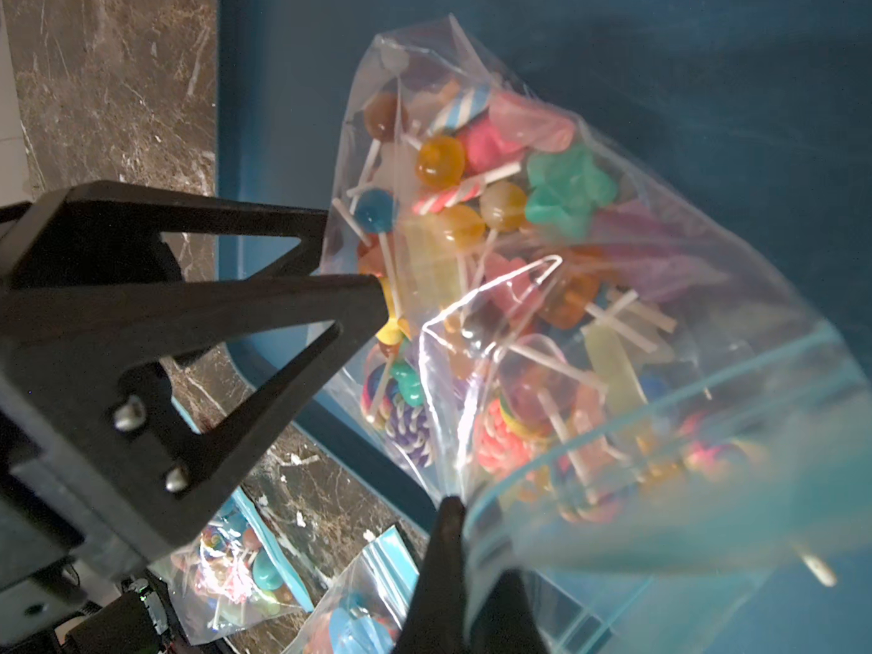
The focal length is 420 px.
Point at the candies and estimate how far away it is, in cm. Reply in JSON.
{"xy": [493, 211], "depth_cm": 10.6}
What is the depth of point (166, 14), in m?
0.242
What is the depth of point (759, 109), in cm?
10.1
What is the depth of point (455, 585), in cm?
6.8
